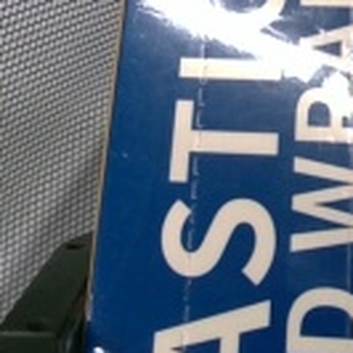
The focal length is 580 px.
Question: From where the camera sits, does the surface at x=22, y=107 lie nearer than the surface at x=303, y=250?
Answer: no

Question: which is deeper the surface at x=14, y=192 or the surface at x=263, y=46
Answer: the surface at x=14, y=192

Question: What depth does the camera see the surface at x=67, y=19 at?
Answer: 33.7 cm

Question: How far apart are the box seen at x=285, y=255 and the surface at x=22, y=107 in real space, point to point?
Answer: 26.7 cm

